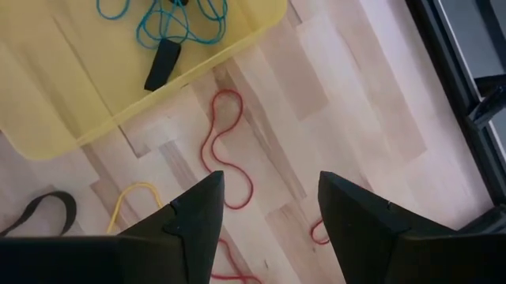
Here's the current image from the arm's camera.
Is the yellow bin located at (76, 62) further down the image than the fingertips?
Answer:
no
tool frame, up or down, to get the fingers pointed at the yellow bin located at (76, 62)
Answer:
up
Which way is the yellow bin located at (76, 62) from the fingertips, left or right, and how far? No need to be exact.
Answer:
left 19 cm
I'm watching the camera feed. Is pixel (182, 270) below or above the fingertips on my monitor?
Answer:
below
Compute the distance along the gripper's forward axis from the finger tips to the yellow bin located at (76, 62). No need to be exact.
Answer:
18 cm
